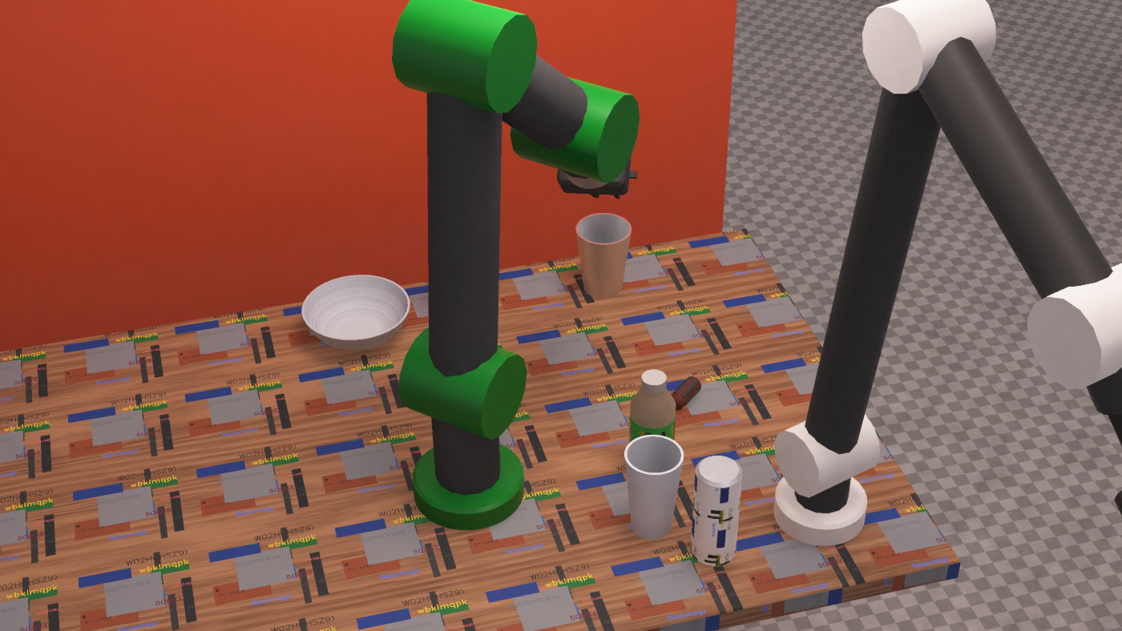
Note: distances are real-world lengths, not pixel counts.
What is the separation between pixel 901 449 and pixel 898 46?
186.6 centimetres

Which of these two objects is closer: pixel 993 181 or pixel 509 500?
pixel 993 181

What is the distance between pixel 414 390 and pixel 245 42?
61.1 centimetres

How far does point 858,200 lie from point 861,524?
1.553ft

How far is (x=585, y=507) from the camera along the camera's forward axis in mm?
2033

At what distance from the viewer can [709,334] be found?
2.301 metres

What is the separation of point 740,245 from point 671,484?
0.629m

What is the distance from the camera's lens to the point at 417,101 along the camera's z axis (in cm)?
236.5

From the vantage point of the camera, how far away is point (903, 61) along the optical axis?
60.37 inches

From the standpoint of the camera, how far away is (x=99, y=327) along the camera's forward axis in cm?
244.7

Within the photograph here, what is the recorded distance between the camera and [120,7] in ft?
7.101

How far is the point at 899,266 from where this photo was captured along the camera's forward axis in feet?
5.661

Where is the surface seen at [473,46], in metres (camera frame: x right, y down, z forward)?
(-0.087, -0.267, 1.657)

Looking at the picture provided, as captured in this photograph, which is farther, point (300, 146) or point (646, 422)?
point (300, 146)

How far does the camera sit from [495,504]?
6.526 ft

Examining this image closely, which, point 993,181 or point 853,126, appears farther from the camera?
point 853,126

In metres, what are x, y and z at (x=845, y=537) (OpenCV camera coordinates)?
(0.336, 0.262, 1.973)
